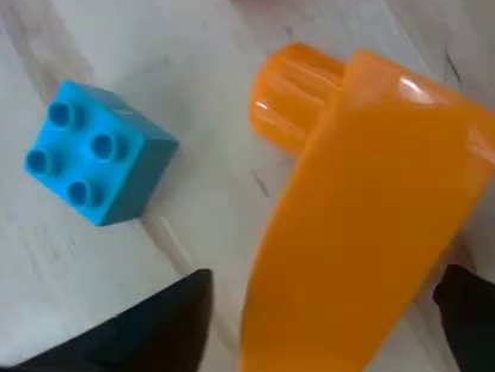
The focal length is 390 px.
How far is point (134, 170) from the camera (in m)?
0.114
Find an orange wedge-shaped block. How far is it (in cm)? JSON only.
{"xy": [401, 146], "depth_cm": 8.1}
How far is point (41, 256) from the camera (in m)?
0.146
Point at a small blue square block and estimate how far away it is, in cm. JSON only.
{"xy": [98, 158], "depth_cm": 10.9}
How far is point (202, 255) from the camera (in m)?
0.131
